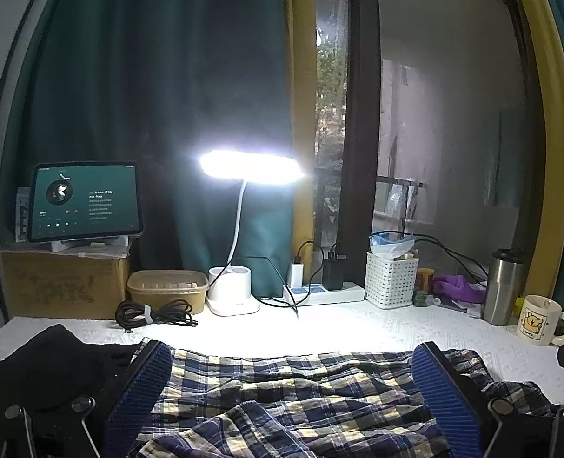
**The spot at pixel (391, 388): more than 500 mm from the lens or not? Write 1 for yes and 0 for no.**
0

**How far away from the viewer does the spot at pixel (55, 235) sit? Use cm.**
39.2 cm from the camera.

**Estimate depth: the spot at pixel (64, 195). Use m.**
I'd say 0.429 m.

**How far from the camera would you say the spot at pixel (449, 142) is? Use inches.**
The spot at pixel (449, 142) sits about 28.7 in away.

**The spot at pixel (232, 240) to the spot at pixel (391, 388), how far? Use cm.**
My estimate is 41.8 cm.

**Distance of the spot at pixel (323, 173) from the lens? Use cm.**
About 73.7 cm.

